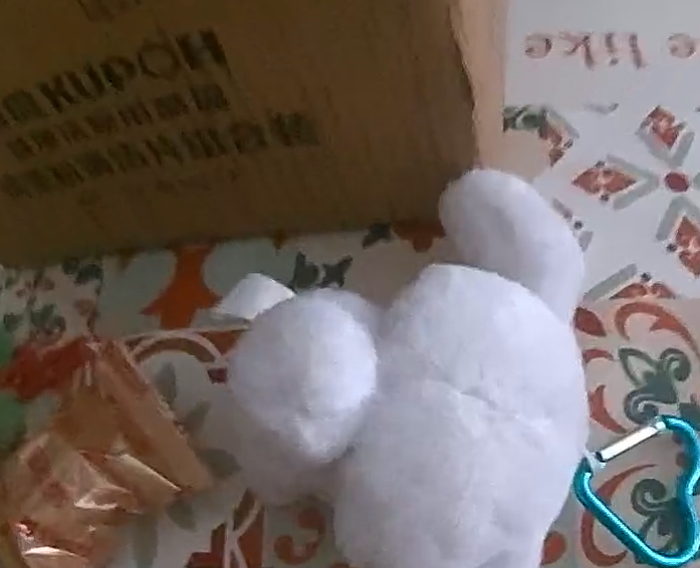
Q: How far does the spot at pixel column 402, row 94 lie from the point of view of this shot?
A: 16 centimeters
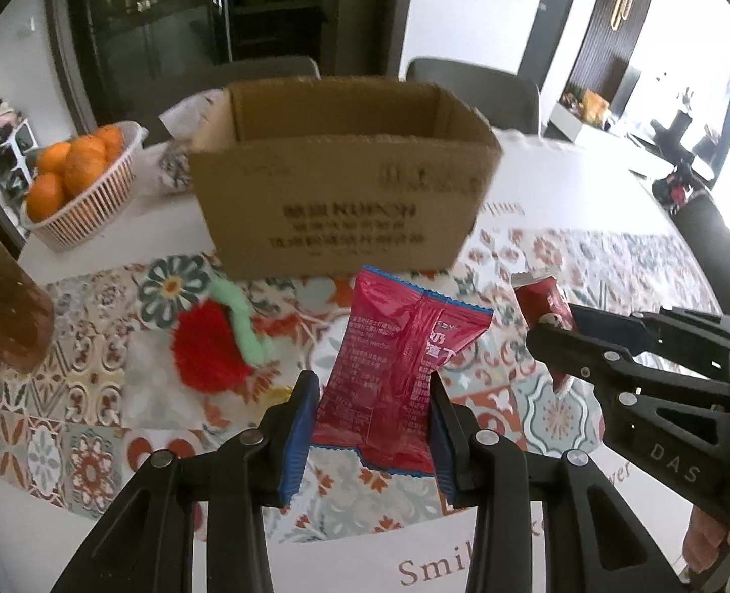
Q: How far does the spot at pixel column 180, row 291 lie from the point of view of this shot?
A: 29 centimeters
